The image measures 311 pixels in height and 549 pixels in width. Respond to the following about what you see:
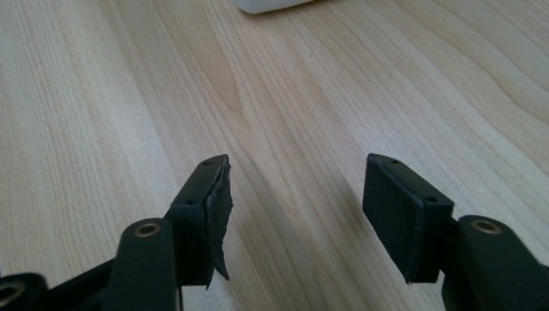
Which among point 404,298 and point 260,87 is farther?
point 260,87

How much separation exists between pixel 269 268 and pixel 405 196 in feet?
0.20

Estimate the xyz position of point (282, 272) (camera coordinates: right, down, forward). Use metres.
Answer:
(0.003, 0.045, 0.107)

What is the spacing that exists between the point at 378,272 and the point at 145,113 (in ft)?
0.40

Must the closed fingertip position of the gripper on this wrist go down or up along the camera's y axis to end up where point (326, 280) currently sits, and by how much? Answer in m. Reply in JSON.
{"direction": "down", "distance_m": 0.040}

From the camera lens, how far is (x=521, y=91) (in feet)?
0.40

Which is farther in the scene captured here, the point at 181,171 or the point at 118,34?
the point at 118,34

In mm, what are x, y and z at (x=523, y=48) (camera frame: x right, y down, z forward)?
(114, -49, 127)

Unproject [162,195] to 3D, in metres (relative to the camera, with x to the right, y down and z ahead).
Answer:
(-0.048, 0.017, 0.121)

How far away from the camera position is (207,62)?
5.53 inches

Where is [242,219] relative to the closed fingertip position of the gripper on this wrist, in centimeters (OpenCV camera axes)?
(-2.2, 2.0, 0.2)

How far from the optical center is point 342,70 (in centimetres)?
13.2

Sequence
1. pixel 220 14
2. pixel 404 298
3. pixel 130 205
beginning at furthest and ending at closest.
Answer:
pixel 220 14, pixel 130 205, pixel 404 298

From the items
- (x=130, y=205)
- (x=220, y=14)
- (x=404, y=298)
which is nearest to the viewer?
(x=404, y=298)

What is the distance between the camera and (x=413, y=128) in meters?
0.12

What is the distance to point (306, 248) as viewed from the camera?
0.358 feet

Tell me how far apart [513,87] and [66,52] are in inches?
8.68

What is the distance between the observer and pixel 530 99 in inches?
4.72

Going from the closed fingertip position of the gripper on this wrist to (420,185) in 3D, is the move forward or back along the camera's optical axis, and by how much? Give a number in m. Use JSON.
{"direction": "back", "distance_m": 0.042}

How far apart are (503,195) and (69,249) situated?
17.7 centimetres

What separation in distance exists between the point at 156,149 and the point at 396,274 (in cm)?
11.2

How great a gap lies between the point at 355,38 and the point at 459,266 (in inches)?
4.40

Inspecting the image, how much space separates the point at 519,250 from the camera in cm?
5.6

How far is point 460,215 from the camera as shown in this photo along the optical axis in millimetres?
108

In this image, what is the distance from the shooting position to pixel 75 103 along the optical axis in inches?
5.52

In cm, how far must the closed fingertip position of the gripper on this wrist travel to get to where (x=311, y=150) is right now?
1.4

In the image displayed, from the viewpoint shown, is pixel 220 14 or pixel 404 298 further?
pixel 220 14
